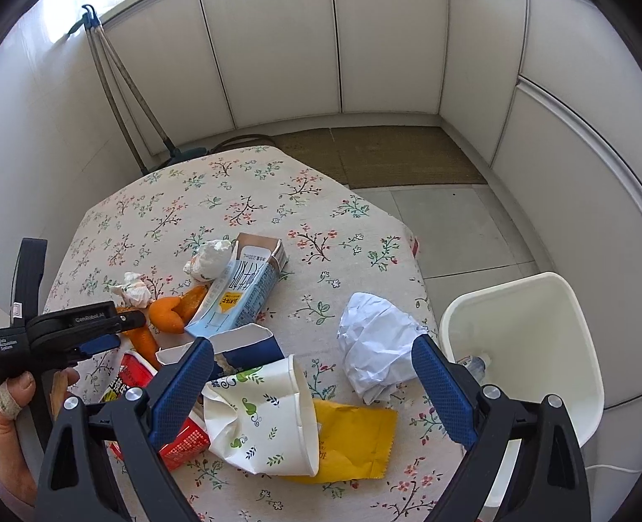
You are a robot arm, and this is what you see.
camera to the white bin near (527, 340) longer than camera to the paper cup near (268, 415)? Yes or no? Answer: Yes.
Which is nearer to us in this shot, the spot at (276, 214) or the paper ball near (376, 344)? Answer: The paper ball near (376, 344).
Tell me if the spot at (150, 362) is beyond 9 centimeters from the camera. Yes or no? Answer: Yes.
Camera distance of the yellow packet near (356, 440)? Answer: 157 millimeters.
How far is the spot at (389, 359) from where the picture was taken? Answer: 150 millimeters.
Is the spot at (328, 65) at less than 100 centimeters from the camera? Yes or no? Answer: Yes.
